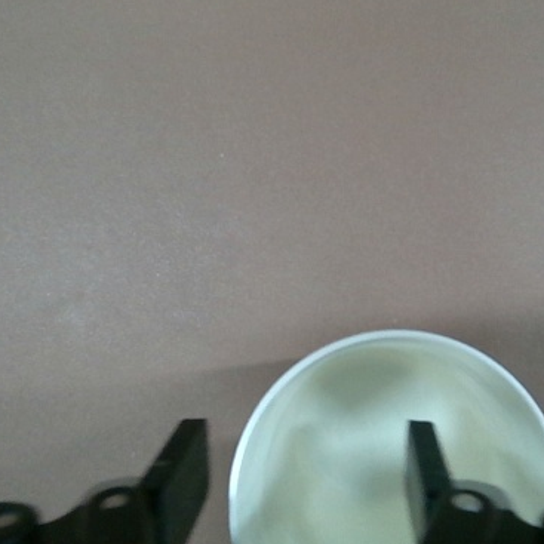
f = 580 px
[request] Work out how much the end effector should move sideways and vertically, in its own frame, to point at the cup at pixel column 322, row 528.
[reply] Right 0.4 cm, down 3.0 cm
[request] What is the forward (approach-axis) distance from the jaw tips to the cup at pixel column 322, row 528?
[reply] Approx. 2.0 cm
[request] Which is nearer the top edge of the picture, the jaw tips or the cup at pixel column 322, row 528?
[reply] The jaw tips
